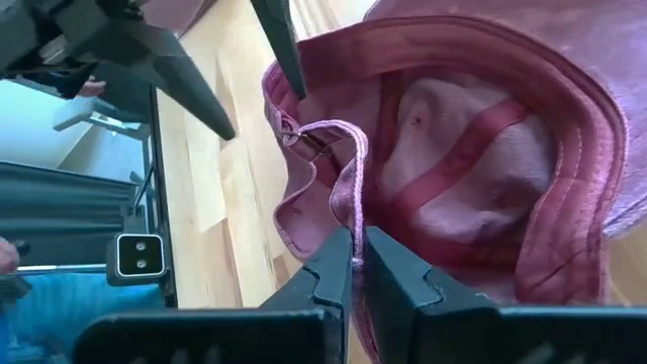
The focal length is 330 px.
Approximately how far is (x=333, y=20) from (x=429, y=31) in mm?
120

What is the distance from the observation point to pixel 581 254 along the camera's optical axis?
0.429 feet

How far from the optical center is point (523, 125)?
0.167m

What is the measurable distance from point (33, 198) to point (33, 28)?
2.155 meters

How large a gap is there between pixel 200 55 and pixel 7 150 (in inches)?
124.00

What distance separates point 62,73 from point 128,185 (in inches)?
92.05

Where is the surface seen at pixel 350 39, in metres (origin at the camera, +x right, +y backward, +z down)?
(0.012, -0.189, -0.082)

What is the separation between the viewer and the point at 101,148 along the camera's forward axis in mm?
2775

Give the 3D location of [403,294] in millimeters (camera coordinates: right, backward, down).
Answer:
(15, -65, 22)

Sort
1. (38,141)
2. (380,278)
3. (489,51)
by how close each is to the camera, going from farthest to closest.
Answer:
(38,141), (489,51), (380,278)

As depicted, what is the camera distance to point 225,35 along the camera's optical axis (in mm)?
369

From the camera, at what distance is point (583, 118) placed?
5.85 inches

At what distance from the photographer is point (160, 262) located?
1.100 ft

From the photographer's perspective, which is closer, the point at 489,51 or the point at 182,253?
the point at 489,51

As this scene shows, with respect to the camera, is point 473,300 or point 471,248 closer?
point 473,300

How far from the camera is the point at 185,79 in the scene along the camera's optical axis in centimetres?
16.9

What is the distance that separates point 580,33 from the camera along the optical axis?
0.550 feet
